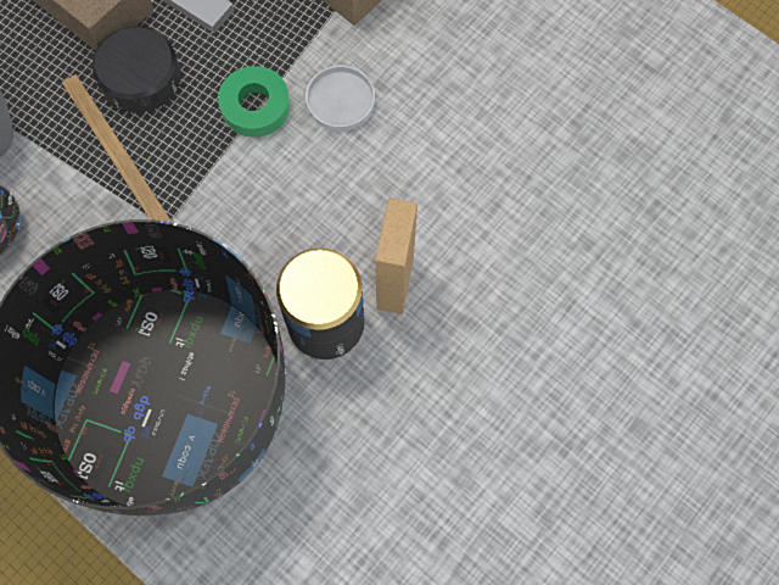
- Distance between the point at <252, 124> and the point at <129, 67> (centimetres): 13.7
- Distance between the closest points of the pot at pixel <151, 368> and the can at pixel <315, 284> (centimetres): 0.8
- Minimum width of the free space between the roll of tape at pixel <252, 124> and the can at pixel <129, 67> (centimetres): 4.7
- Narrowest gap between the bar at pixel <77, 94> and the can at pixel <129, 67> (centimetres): 1.2
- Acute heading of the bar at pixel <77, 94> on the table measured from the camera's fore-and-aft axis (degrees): 34
